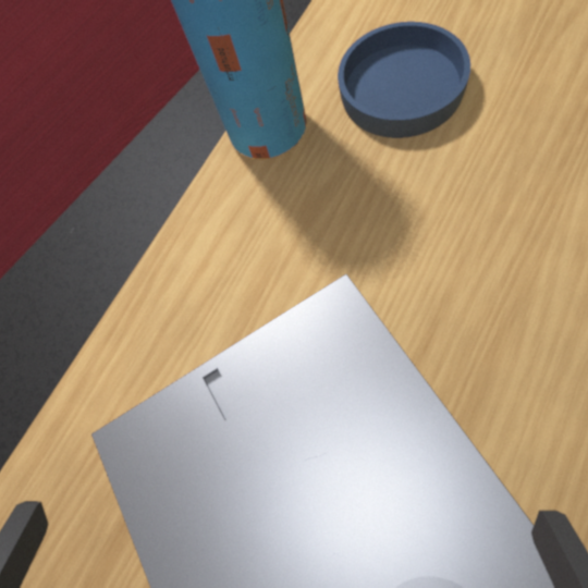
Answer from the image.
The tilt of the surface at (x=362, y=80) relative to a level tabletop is 0°.
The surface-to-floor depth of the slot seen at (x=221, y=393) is 0.4 cm.
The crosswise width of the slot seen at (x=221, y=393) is 0.9 cm.
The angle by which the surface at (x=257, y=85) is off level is 90°.
